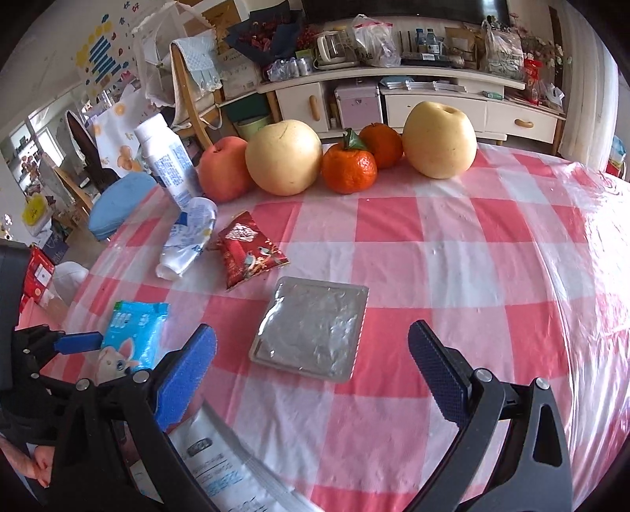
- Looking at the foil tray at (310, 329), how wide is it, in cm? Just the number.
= 6.0
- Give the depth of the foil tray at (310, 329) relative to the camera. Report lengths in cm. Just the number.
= 13.9
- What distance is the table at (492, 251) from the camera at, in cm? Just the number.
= 15.1
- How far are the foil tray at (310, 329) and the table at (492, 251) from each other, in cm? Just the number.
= 15.1
